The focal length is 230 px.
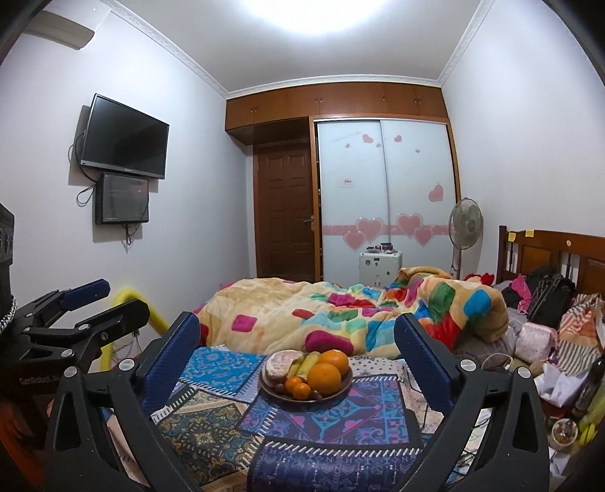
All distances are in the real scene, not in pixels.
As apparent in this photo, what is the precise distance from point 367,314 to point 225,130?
2.556m

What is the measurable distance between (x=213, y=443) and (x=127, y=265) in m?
1.373

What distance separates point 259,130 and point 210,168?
2.665 ft

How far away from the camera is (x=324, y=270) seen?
93.66 inches

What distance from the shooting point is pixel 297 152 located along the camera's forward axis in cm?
291.4

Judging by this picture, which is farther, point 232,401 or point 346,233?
point 346,233

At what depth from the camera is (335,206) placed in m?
2.308

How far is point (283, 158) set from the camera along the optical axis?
2970 millimetres

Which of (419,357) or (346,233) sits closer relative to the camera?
(419,357)

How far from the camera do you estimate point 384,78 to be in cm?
193.6

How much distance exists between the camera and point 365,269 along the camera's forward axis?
1.931 m

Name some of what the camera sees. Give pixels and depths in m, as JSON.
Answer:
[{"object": "patterned cloth", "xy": [321, 423], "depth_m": 0.311}, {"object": "banana", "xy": [304, 363], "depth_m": 0.459}, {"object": "peeled pomelo", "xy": [278, 365], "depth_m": 0.427}]

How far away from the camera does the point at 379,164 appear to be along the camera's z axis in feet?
7.025

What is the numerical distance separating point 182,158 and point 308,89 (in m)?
1.568

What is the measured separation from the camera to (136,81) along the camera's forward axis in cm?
104.1

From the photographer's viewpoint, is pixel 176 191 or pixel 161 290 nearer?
pixel 161 290

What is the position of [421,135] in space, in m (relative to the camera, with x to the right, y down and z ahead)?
(1.325, -1.209, 1.976)

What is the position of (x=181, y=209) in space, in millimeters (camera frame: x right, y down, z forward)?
(-963, -356, 1800)
